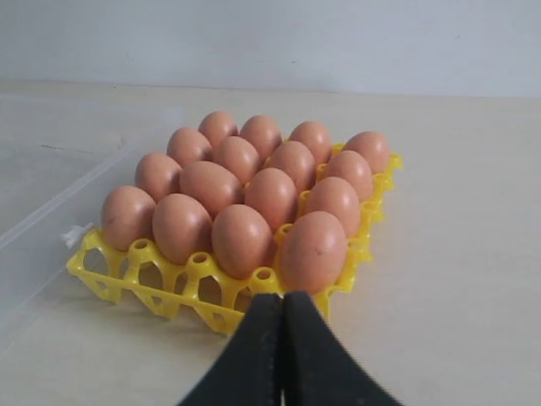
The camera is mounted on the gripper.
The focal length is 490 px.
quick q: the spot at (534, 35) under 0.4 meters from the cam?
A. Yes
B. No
B. No
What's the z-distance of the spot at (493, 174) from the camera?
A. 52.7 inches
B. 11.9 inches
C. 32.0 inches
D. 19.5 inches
D. 19.5 inches
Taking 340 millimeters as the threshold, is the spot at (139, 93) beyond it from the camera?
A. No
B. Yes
B. Yes
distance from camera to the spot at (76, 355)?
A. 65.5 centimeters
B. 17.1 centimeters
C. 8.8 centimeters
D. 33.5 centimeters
D. 33.5 centimeters
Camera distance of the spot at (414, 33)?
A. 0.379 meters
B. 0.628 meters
B. 0.628 meters
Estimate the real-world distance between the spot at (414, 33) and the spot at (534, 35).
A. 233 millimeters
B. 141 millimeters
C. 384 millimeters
B. 141 millimeters
